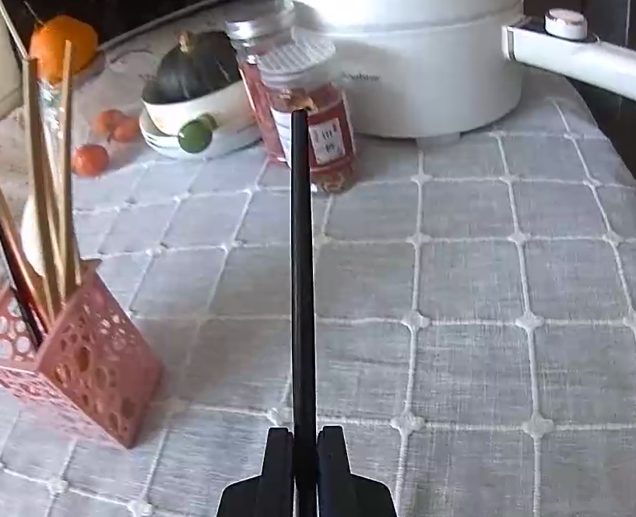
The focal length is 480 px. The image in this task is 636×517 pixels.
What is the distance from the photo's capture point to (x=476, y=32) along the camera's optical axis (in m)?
0.334

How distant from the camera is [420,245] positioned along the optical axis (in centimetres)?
33.1

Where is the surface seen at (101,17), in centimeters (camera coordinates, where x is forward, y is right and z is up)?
(51.3, -26.9, 31.6)

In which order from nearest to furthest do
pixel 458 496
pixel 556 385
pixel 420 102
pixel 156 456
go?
pixel 458 496, pixel 556 385, pixel 156 456, pixel 420 102

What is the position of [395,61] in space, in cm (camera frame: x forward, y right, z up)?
(35.4, 6.0, 15.6)

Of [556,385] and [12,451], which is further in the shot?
[12,451]

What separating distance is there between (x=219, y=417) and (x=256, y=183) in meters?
0.226

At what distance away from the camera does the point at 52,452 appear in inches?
10.73

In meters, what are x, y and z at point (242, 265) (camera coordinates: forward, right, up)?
(0.356, -0.056, -0.005)

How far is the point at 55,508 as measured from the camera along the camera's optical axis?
0.790 ft

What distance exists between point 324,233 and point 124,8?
42.4 cm

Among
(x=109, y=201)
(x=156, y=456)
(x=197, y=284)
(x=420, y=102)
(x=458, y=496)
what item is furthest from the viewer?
(x=109, y=201)

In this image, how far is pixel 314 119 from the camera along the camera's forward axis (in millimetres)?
341

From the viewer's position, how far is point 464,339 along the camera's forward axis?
272 mm

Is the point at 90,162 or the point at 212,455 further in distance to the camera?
the point at 90,162

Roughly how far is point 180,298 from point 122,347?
0.270ft

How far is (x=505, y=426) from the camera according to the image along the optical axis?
0.228 m

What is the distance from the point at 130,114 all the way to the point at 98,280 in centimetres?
35.7

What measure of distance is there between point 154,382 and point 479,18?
0.359 meters

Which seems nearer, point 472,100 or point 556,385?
point 556,385

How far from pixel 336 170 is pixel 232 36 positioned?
139 mm

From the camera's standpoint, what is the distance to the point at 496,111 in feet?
1.302

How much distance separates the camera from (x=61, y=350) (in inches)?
8.59
